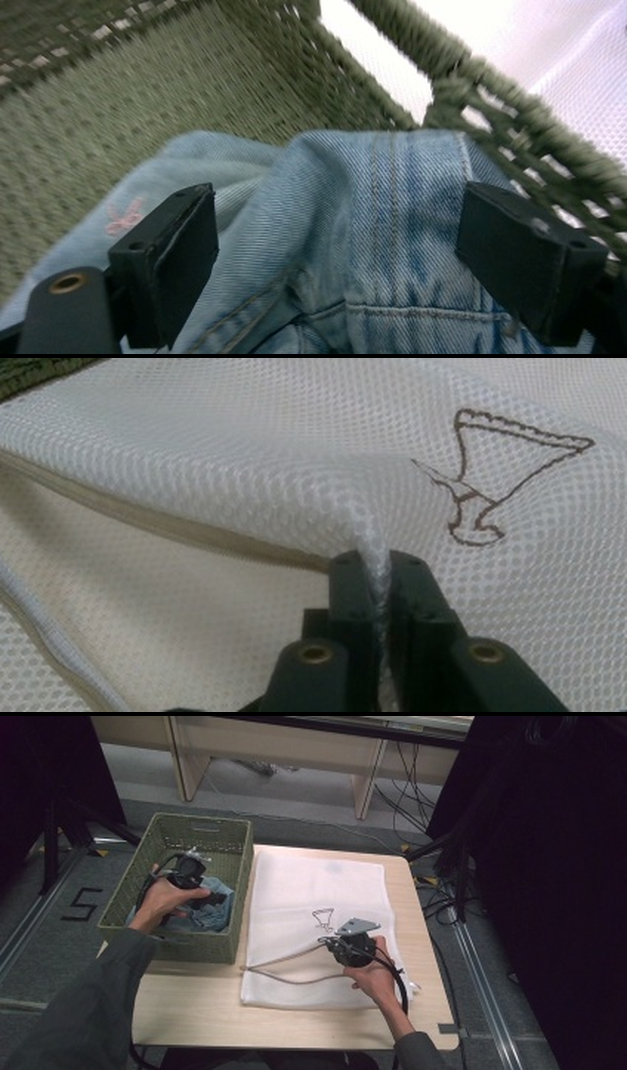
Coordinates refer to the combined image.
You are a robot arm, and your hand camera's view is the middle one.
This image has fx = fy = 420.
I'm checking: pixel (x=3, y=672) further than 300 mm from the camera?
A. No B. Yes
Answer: A
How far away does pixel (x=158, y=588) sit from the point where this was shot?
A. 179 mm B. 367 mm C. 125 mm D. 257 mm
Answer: A
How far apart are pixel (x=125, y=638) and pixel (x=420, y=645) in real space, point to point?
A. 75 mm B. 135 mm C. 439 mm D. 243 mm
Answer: B
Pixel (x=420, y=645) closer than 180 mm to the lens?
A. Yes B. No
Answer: A
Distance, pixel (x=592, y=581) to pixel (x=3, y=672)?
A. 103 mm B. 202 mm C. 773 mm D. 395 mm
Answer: B
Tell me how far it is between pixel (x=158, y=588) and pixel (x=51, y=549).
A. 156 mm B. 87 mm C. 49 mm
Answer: C
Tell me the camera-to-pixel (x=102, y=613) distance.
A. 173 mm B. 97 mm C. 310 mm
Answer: A
